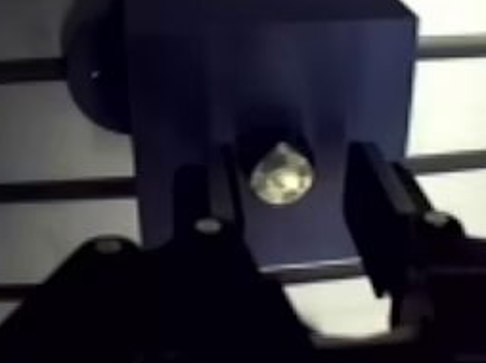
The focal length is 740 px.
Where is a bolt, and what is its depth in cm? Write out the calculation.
Location: (280, 174)
Edge pixels: (260, 200), (303, 157)
Apparent span = √((303 - 260)² + (200 - 157)²) = 61 px
Real span ≈ 1.6 cm
Distance from the camera = focal length × real span / apparent span = 740 × 1.6 / 61 = 19.4 cm
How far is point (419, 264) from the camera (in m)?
0.124
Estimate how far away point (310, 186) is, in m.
0.191
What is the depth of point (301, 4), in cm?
18.8
